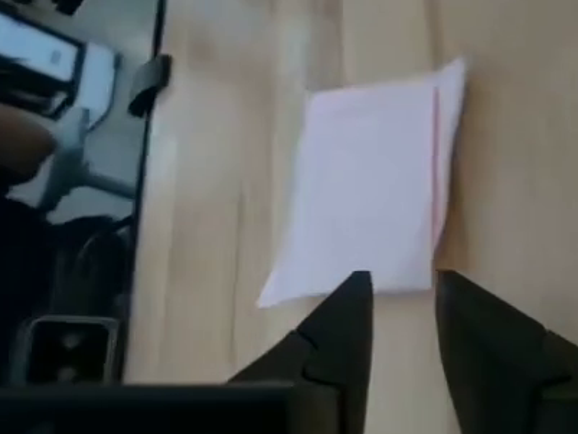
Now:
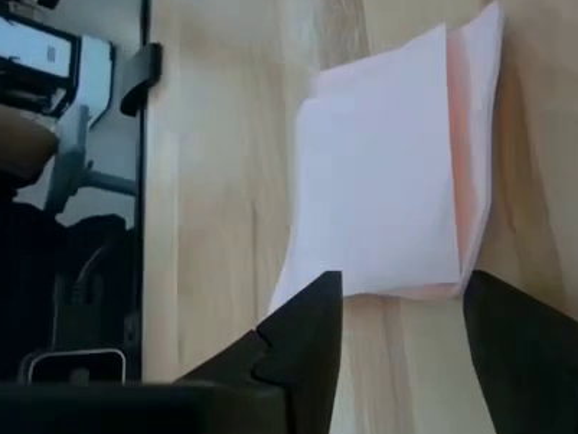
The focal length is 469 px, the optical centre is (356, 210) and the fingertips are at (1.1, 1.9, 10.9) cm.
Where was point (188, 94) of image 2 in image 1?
[191, 102]
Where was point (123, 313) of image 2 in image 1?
[114, 292]
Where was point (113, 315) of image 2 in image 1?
[103, 294]
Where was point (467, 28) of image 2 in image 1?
[440, 79]
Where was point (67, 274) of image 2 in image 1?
[68, 249]
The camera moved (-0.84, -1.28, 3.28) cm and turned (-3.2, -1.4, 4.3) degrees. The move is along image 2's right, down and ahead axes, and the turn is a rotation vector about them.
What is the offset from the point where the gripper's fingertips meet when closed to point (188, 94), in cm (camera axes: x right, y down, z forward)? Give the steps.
Match in image 1: (191, 102)
Lens distortion: small
Corrected for the turn = (191, 102) rotated by (3.2, 1.4, -4.3) degrees = (193, 88)
Parallax in y = 88 - 94 = -6 px, too small to triangulate
Depth by eye ≈ 24.8 cm
Right of the camera = (x - centre x) · depth / focal length = (188 - 356) · 24.8 / 469 = -8.9 cm
Down from the camera = (y - centre y) · depth / focal length = (94 - 210) · 24.8 / 469 = -6.1 cm
From the fingertips = (right, down, depth) - fingertips = (-8.9, -6.1, 24.8) - (1.1, 1.9, 10.9) = (-10.0, -8.0, 13.9) cm
Between the fingers? no
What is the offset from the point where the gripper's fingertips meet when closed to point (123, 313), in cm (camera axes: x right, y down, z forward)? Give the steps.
Match in image 1: (114, 292)
Lens distortion: small
Corrected for the turn = (114, 292) rotated by (3.2, 1.4, -4.3) degrees = (136, 281)
Parallax in y = 281 - 313 = -32 px
Pixels from centre = 281 - 210 = 71 px
Depth = (focal length · move down - pixels from centre · move ahead) / parallax = (469 · (-1.28) - 71 · 3.28) / (-32) = (-600.32 - 232.88) / (-32) = -833.2 / (-32) = 26.0 cm
Right of the camera ≈ -13.1 cm
Down from the camera ≈ 5.8 cm
From the fingertips = (right, down, depth) - fingertips = (-13.1, 5.8, 26.0) - (1.1, 1.9, 10.9) = (-14.2, 3.9, 15.1) cm
Between the fingers? no
